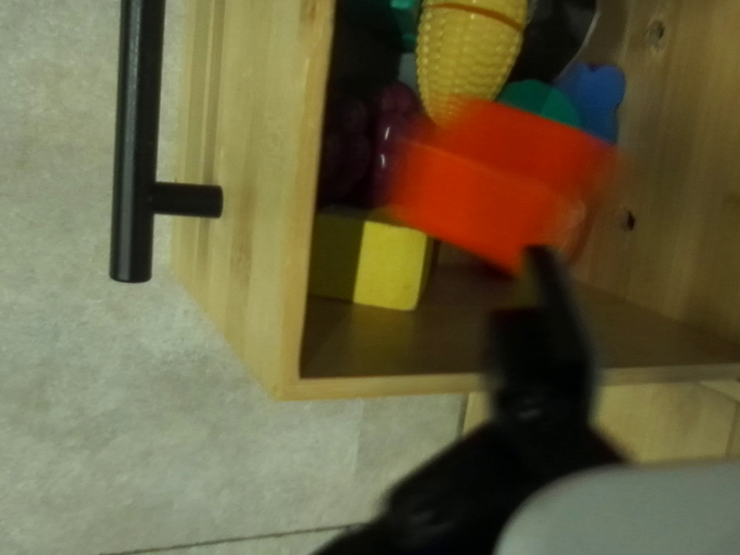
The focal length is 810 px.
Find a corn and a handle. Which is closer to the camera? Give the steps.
Corn: at (473, 20), depth ≈ 28.0 cm
Handle: at (139, 88), depth ≈ 23.3 cm
Compare the depths: 23.3 < 28.0
Closer to the camera: handle
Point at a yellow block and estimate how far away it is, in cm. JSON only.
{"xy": [373, 260], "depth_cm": 28.0}
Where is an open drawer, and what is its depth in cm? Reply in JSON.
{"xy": [257, 149], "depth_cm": 21.7}
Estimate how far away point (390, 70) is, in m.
0.315
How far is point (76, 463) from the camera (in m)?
0.329
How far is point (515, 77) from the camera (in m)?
0.315
